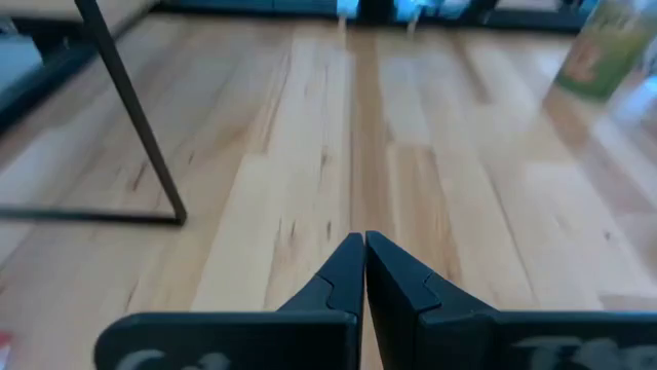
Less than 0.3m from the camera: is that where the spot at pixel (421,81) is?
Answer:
No
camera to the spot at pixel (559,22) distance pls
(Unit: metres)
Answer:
Approximately 0.51m.
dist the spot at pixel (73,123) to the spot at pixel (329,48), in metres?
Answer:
The distance is about 0.31m.
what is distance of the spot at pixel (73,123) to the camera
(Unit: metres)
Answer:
It's 0.32m away.
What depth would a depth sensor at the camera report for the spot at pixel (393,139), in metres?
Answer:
It's about 0.32m away.
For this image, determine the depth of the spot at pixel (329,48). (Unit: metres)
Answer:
The camera is 0.46m from the spot at pixel (329,48).
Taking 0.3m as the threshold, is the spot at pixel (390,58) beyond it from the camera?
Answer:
Yes
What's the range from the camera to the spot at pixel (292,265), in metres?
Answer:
Estimated at 0.23m.
